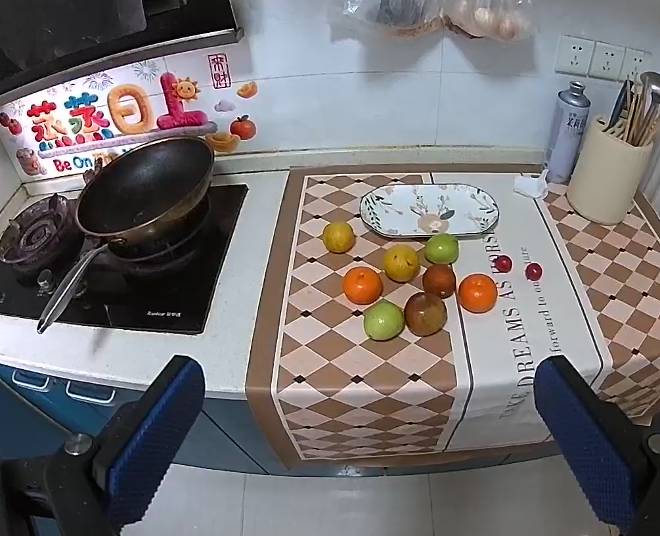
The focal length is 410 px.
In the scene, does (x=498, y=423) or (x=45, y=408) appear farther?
(x=45, y=408)

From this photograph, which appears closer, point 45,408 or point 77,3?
point 77,3

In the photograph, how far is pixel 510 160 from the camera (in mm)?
888

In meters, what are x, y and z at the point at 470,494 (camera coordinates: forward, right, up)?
(1.059, 0.419, -0.720)

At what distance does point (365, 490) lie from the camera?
111.1cm

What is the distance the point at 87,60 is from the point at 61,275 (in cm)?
46.9

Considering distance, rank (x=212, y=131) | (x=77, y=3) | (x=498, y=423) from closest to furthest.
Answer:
1. (x=77, y=3)
2. (x=498, y=423)
3. (x=212, y=131)

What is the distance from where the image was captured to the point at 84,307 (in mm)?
697

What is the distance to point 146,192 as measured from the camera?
806 millimetres

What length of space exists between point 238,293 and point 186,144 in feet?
1.154

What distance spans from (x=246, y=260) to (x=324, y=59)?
0.436 meters

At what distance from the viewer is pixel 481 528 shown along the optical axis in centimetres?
98.0

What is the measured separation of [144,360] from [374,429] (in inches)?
15.73

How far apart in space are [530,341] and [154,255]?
26.47 inches

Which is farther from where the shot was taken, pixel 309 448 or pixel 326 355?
pixel 309 448

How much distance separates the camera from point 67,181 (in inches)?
39.28

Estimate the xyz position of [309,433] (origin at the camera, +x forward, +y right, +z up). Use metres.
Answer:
(0.649, -0.039, -0.284)

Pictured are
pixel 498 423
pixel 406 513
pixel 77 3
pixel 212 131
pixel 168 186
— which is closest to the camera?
pixel 77 3

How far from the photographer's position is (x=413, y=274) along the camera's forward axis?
2.174 feet

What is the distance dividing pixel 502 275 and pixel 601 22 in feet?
1.994

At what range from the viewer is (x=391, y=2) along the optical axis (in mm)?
548

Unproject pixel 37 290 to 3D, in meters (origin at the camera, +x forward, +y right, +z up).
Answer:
(0.736, -0.667, -0.063)

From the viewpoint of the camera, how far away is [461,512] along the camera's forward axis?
102.7 centimetres
